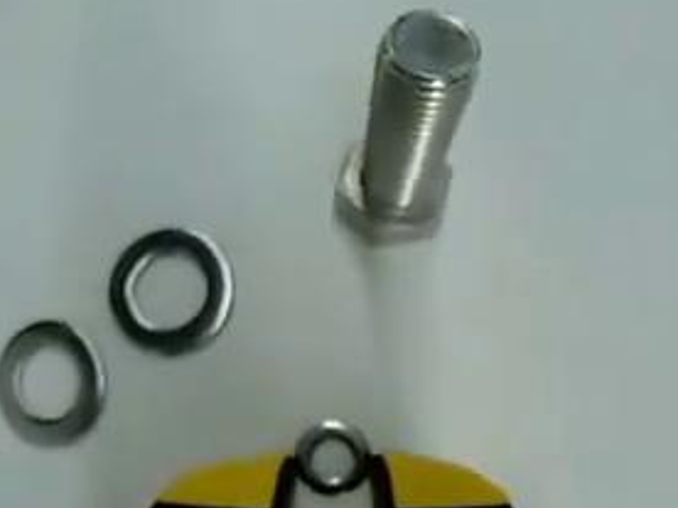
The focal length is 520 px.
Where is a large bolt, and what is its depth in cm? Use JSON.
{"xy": [396, 175], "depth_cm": 12.0}
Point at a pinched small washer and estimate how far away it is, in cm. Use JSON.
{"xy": [330, 433], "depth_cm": 12.6}
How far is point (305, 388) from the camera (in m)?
0.131
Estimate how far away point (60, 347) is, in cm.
13.5
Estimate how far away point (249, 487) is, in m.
0.088
